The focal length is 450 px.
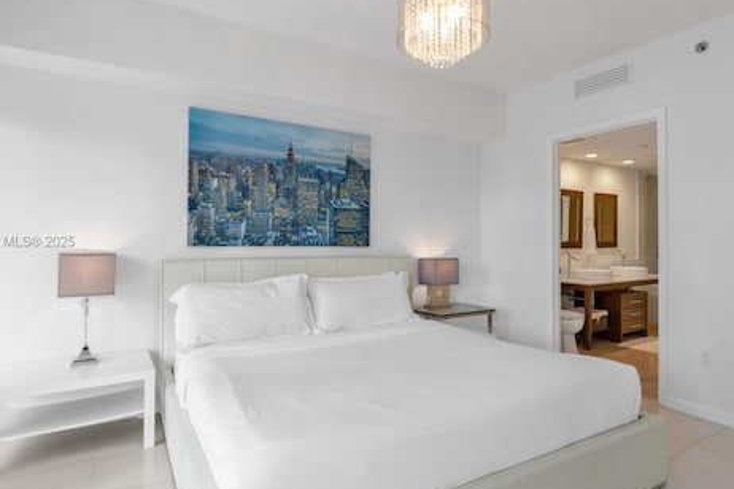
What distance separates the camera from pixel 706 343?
300cm

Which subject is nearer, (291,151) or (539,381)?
(539,381)

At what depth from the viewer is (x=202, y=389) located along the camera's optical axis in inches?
76.5

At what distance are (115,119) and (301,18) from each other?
4.65 ft

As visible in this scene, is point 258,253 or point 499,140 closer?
point 258,253

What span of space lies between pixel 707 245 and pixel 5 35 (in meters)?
4.48

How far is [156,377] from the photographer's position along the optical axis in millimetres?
2991

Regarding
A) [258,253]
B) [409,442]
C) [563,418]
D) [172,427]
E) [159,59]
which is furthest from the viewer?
[258,253]

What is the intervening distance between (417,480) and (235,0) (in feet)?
9.22

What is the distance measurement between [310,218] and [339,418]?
7.65 ft

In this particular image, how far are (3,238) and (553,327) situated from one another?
165 inches

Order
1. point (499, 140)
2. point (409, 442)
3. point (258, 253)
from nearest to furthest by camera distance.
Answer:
point (409, 442), point (258, 253), point (499, 140)

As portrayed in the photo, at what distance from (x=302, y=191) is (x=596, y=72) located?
8.61 feet

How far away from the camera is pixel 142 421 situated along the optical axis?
10.2 ft

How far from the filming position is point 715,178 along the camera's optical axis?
295 centimetres

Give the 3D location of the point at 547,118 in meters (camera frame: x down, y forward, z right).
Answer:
(-1.17, 4.05, 1.67)

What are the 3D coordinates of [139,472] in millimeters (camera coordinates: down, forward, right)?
(1205, 2408, -1202)

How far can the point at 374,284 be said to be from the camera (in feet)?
11.3

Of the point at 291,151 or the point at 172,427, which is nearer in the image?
the point at 172,427

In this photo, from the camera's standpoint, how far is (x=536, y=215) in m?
4.17

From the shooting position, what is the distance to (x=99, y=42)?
268 centimetres

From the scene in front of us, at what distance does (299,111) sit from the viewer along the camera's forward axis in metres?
3.60

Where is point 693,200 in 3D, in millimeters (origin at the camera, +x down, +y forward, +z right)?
(-310, 3067, 2305)
